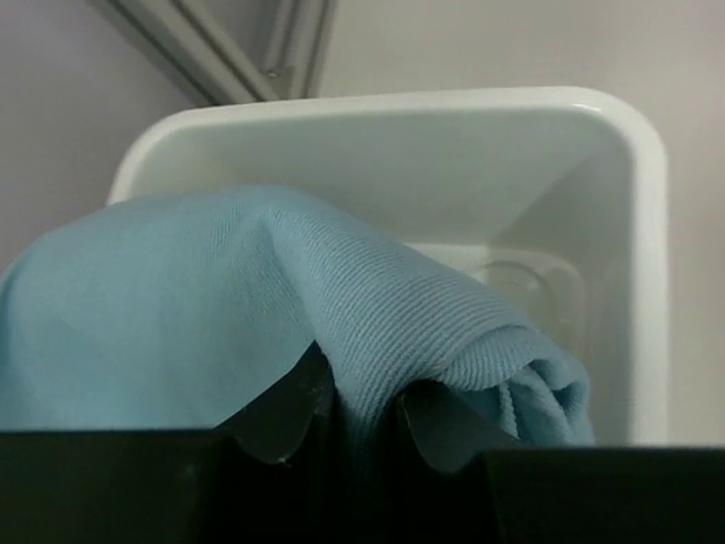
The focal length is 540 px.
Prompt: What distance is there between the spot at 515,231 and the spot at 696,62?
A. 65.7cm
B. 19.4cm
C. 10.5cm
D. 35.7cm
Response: B

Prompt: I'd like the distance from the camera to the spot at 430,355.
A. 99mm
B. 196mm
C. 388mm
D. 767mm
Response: A

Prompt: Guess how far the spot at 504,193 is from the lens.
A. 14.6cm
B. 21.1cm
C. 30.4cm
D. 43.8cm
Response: C

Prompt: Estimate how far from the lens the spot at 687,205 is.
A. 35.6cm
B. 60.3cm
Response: A

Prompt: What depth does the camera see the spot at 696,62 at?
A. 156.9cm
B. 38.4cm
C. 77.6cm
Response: B

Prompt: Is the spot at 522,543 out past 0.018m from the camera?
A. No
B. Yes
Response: B

